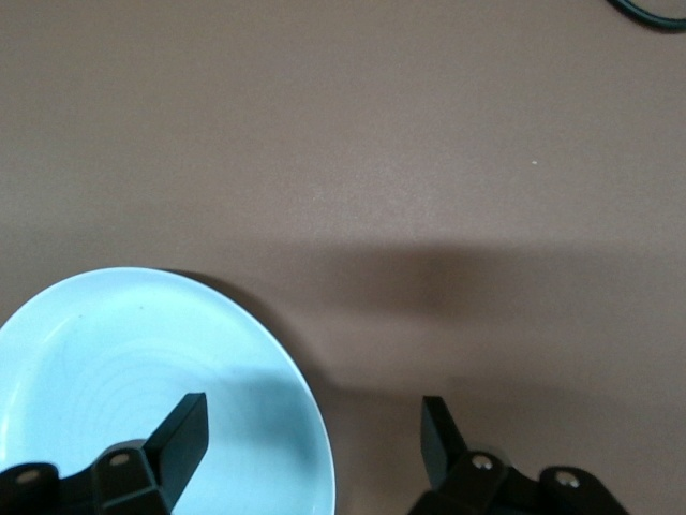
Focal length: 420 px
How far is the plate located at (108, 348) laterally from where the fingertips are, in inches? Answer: left by 4.0 inches
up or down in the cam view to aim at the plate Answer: up
